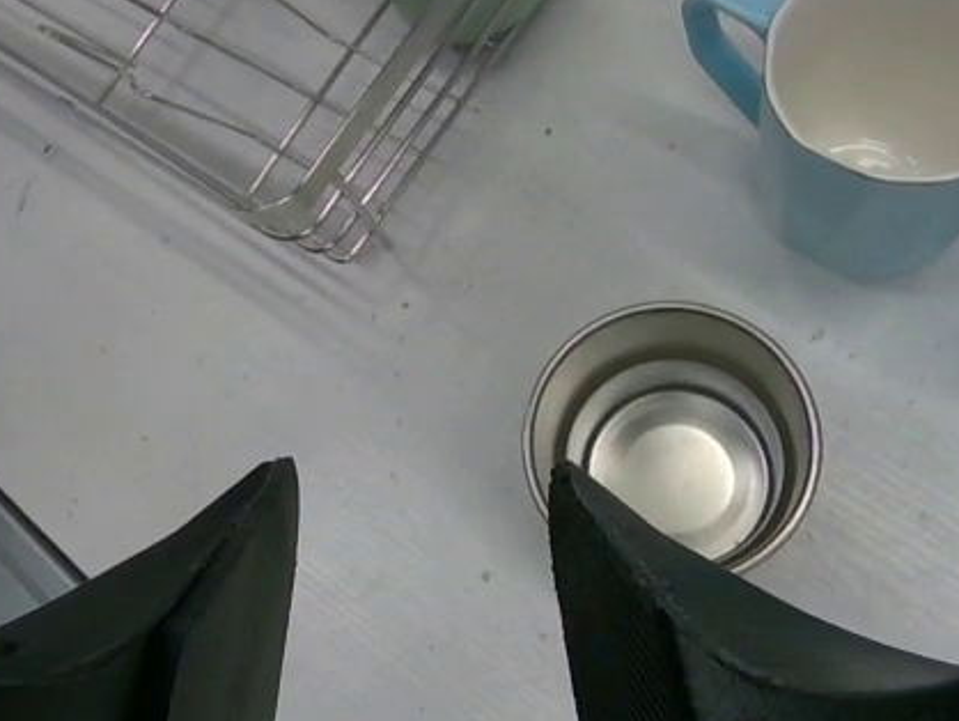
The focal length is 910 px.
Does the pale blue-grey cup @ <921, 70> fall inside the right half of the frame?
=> yes
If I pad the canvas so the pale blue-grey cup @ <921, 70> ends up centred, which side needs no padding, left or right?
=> left
